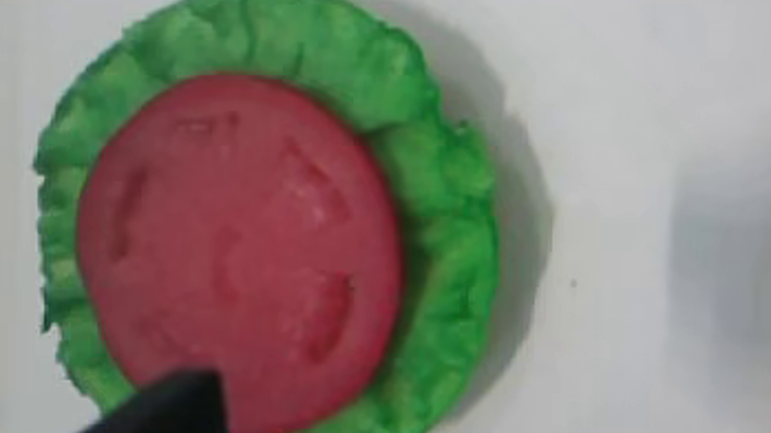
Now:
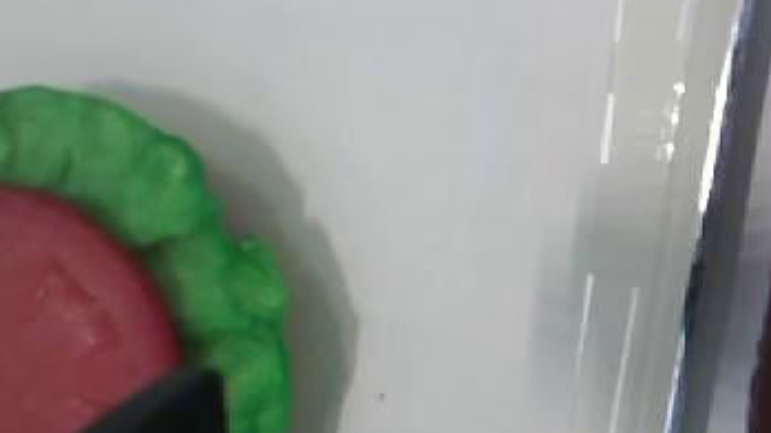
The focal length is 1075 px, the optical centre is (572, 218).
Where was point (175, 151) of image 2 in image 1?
[398, 43]
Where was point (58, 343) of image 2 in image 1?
[293, 217]
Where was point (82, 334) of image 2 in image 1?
[314, 210]
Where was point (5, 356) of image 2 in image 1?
[246, 229]
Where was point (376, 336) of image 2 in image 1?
[570, 225]
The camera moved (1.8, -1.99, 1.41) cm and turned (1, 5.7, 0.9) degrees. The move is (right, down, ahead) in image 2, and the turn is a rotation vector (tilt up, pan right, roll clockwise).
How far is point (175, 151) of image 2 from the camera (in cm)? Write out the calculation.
Same point in image 1: (398, 43)
Lens distortion: small
Corrected for the turn = (398, 43) rotated by (-1, -5.7, -0.9) degrees = (284, 62)
Disparity in x = 284 - 175 = 109 px
Pixels from centre = 284 - 572 = -288 px
Depth = (focal length · move right - pixels from centre · move ahead) / disparity = (1075 · 1.8 - (-288) · 1.41) / 109 = (1935 - (-406.08)) / 109 = 2341.08 / 109 = 21.5 cm
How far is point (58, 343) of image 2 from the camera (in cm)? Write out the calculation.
Same point in image 1: (293, 217)
Lens distortion: small
Corrected for the turn = (293, 217) rotated by (-1, -5.7, -0.9) degrees = (176, 241)
Disparity in x = 176 - 58 = 118 px
Pixels from centre = 176 - 572 = -396 px
Depth = (focal length · move right - pixels from centre · move ahead) / disparity = (1075 · 1.8 - (-396) · 1.41) / 118 = (1935 - (-558.36)) / 118 = 2493.36 / 118 = 21.1 cm
